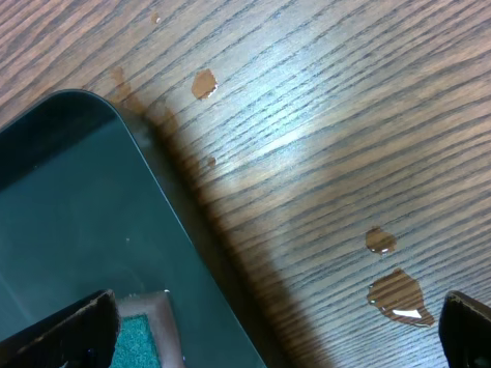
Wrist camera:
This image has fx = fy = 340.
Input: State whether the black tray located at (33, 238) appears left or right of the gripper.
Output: left
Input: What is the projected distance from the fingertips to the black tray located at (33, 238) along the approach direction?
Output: about 0.090 m
